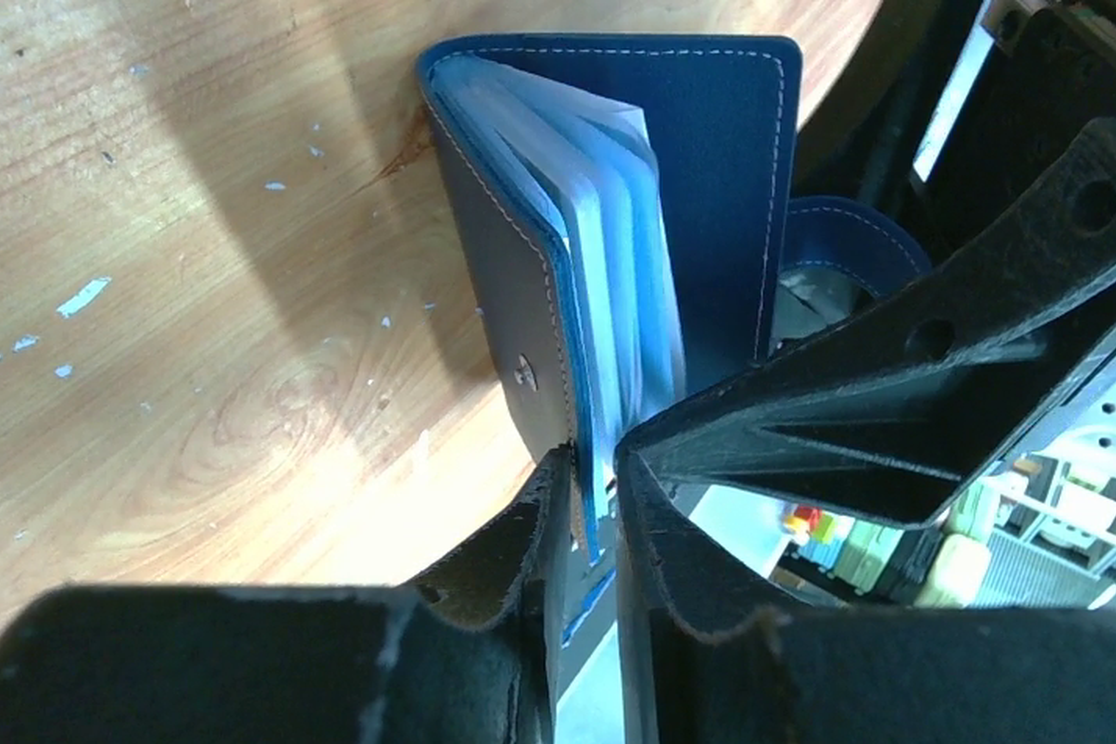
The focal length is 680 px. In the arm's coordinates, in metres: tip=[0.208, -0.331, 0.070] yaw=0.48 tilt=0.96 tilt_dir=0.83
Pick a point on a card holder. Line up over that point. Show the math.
Card holder: at (715, 172)
Spot straight below the gripper: (405, 365)
Offset right in the image ≈ 0.037 m
Offset up in the image ≈ 0.055 m
Image right, in the arm's axes = (cos(yaw), sin(yaw)) = (cos(0.48), sin(0.48)) = (0.887, 0.462)
Image up, in the arm's axes = (-sin(yaw), cos(yaw)) = (-0.462, 0.887)
Move = offset right × image right + offset up × image up = 0.037 × (0.887, 0.462) + 0.055 × (-0.462, 0.887) = (0.007, 0.066) m
Goal = tip + move = (0.208, -0.331) + (0.007, 0.066) = (0.215, -0.265) m
Distance to move = √(0.007² + 0.066²) = 0.066 m
Lined up before moving (within 0.02 m)? 0.066 ≥ 0.02, so no
